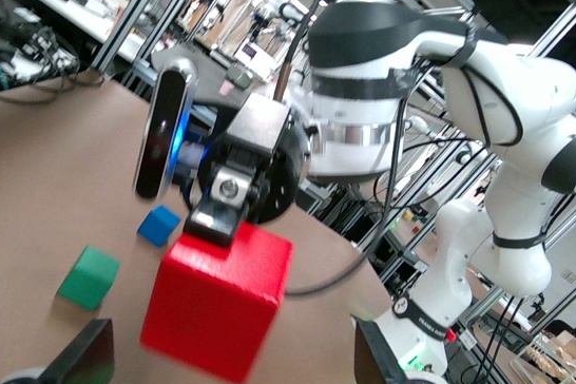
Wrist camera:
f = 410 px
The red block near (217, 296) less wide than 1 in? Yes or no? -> No
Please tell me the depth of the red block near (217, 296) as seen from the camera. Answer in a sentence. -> Looking through the camera, the red block near (217, 296) is about 258 mm away.
